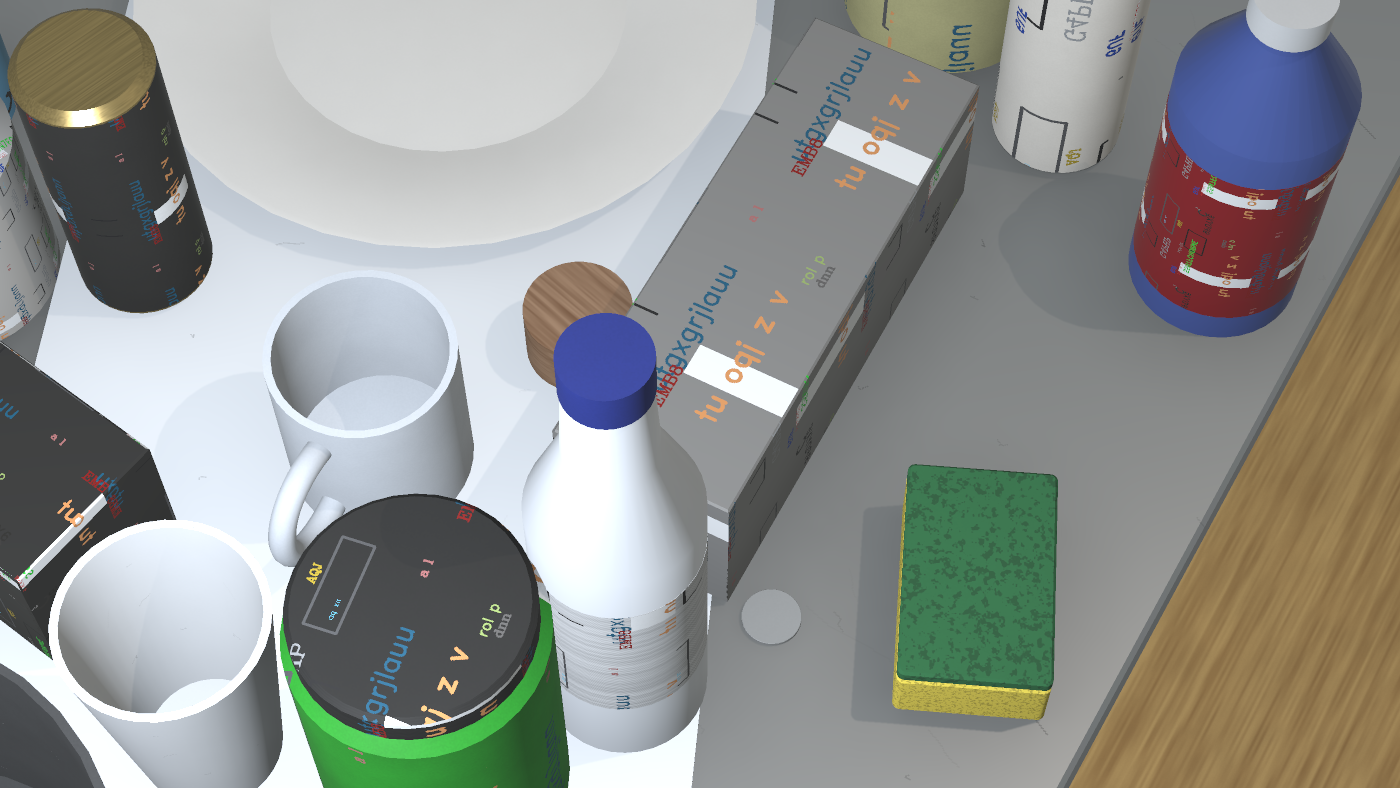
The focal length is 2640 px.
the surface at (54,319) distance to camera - 105 cm
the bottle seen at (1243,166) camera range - 94 cm
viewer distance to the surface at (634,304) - 96 cm
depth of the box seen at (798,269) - 97 cm
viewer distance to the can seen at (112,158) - 95 cm
